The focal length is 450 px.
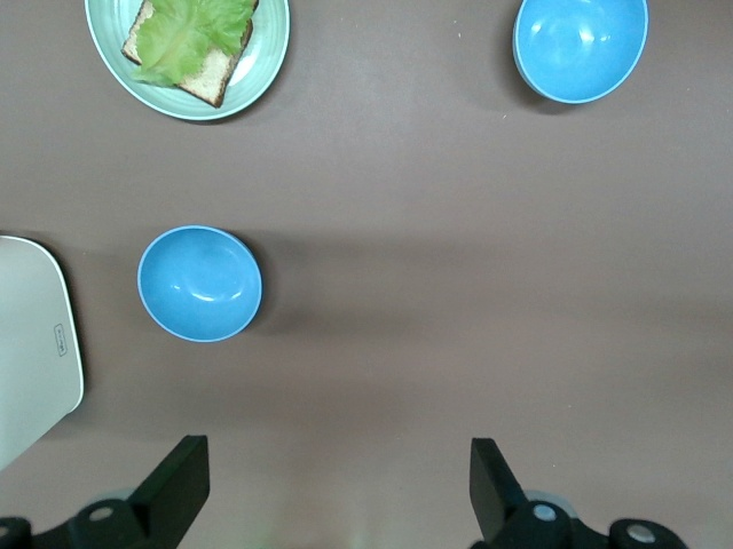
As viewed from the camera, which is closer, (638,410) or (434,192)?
(434,192)

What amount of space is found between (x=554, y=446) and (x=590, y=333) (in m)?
0.180

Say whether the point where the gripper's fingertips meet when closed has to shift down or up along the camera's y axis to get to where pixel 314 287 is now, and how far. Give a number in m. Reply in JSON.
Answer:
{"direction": "up", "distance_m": 0.052}

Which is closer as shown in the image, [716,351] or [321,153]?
[321,153]

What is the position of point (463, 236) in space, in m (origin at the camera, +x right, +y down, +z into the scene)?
(0.114, -0.053, 0.543)

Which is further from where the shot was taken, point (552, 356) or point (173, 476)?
point (552, 356)

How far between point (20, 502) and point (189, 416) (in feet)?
0.945

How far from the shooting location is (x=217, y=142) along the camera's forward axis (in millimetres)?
499

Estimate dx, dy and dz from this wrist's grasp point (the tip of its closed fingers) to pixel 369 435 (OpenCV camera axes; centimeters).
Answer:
(0.9, 15.6, 45.6)

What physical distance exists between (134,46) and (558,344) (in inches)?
24.02

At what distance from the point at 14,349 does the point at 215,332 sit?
0.193 m

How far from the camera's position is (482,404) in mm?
613

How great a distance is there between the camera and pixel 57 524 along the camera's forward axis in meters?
0.642

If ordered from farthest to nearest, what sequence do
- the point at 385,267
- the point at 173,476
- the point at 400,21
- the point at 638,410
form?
1. the point at 638,410
2. the point at 385,267
3. the point at 400,21
4. the point at 173,476

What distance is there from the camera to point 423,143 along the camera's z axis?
0.508 metres

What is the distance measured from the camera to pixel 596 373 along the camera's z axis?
0.607m

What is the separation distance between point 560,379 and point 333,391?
311mm

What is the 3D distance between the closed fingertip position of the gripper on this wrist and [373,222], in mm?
392

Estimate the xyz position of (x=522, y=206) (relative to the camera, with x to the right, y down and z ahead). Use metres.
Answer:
(0.184, -0.088, 0.535)

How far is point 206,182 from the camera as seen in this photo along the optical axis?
20.12 inches

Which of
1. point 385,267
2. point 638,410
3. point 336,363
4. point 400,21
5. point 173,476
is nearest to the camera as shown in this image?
point 173,476

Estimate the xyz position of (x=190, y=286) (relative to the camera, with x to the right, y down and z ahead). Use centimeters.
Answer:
(-22.0, 0.9, 54.2)

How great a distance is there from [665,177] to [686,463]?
1.423 feet

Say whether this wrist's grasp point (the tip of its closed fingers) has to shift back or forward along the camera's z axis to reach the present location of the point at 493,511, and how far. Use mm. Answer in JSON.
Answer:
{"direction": "back", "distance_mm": 43}

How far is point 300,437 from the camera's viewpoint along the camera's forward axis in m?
0.618

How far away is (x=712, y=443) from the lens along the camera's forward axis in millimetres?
649

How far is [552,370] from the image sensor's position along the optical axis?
60.2 centimetres
